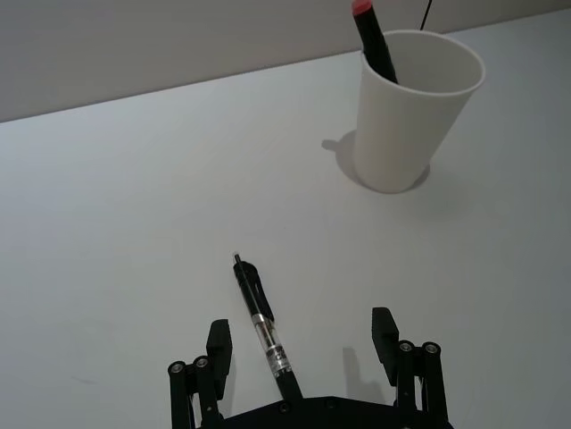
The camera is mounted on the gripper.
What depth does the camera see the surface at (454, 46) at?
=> 26.9 cm
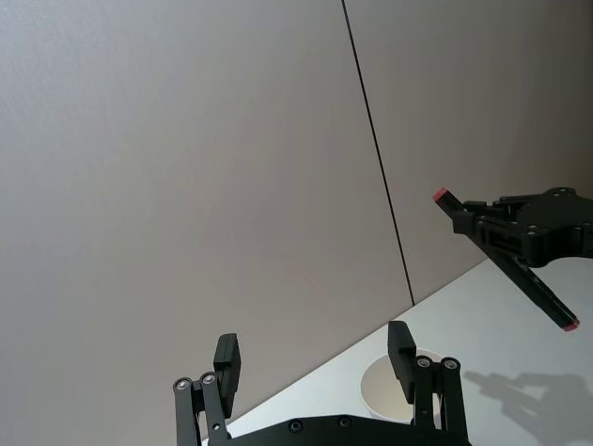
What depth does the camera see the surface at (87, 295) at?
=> 39.8 cm
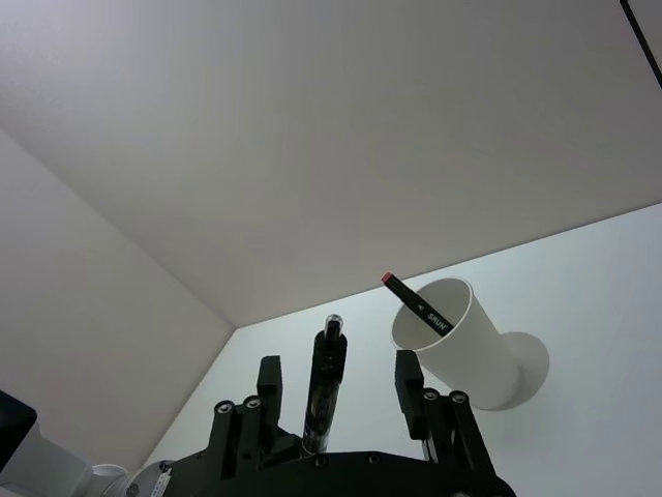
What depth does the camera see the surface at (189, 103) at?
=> 58.8 cm
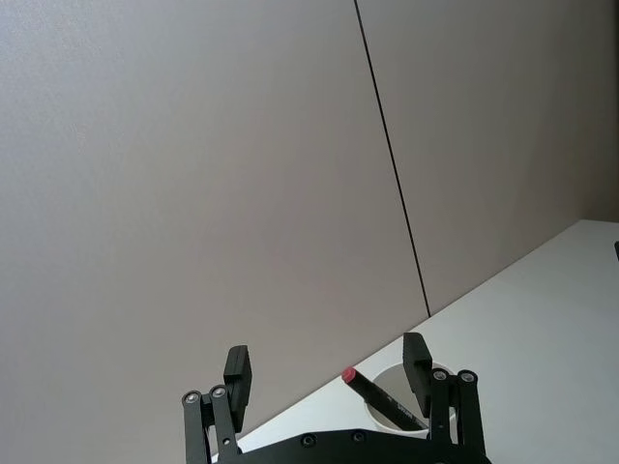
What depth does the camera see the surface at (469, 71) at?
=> 58.8 cm
